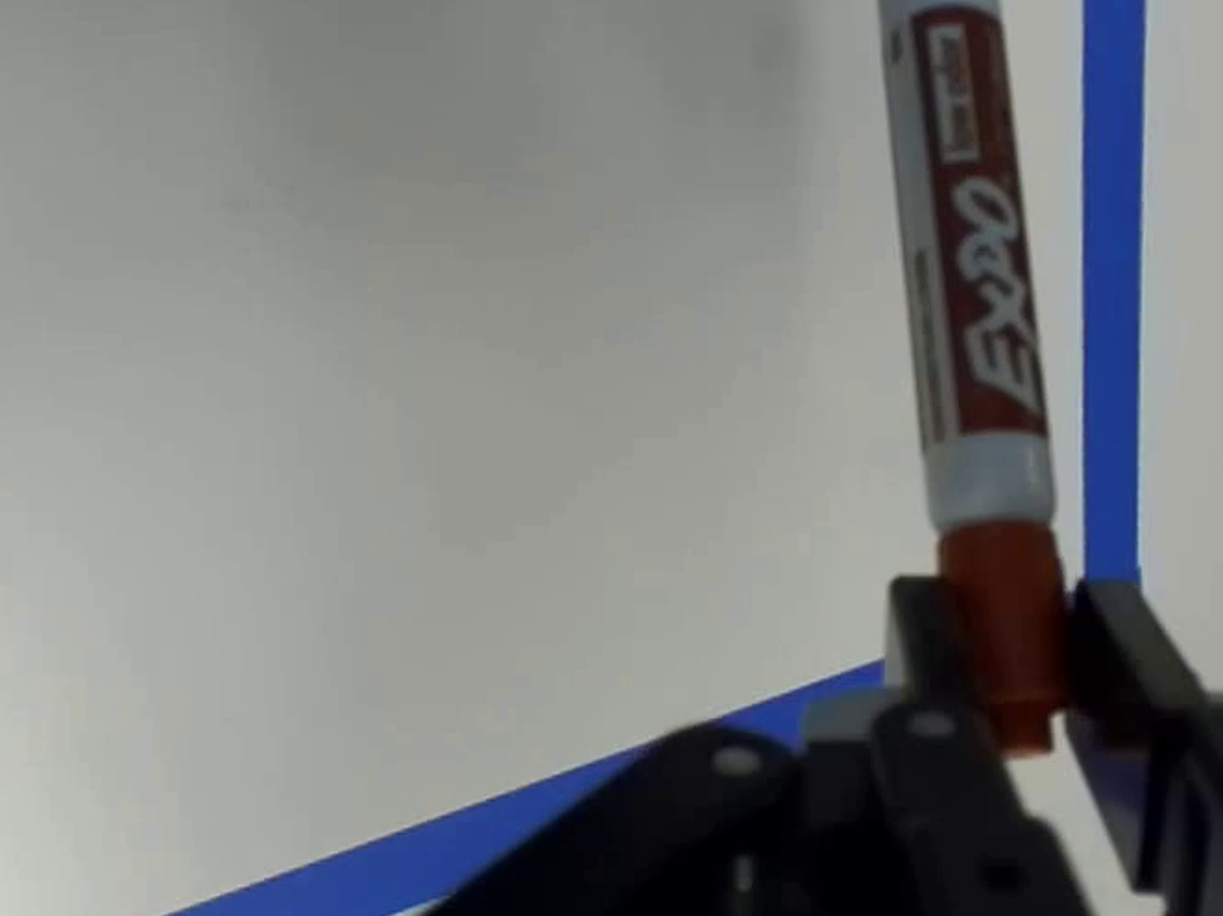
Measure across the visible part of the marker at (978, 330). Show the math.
Real size ≈ 1.6 cm
Opposite edges: (912, 337), (1035, 325)
Size in pixels = √((1035 − 912)² + (337 − 325)²) = 124 px
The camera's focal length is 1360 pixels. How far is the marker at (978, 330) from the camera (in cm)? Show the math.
Distance = focal length × real size ÷ size in pixels = 1360 × 1.6 ÷ 124 = 17.5 cm
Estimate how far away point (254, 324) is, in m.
0.29
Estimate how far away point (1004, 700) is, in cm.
16.0
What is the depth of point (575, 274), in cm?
32.4
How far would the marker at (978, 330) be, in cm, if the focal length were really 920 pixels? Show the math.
Distance = focal length × real size ÷ size in pixels = 920 × 1.6 ÷ 124 = 11.9 cm
